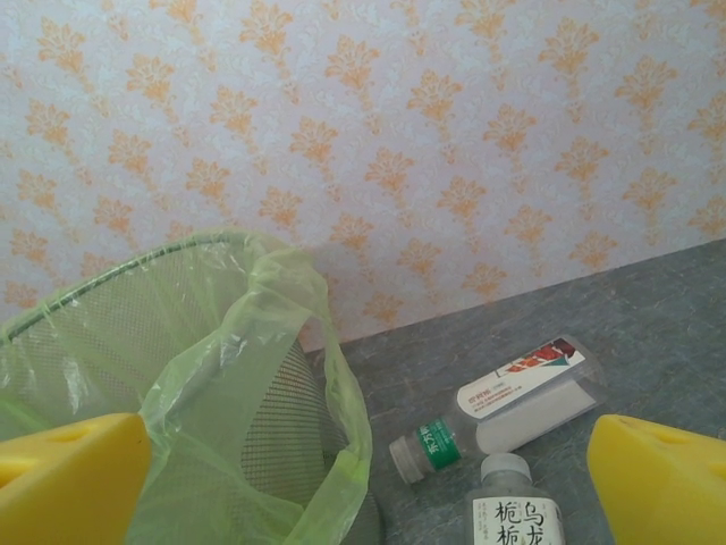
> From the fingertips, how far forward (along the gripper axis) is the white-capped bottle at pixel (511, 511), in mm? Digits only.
145
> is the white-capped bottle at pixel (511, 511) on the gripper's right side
Yes.
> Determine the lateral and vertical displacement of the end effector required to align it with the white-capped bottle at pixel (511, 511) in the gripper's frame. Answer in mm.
right: 105 and down: 230
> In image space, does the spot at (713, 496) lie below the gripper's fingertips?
Yes.
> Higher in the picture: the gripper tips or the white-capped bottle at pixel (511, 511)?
The gripper tips.
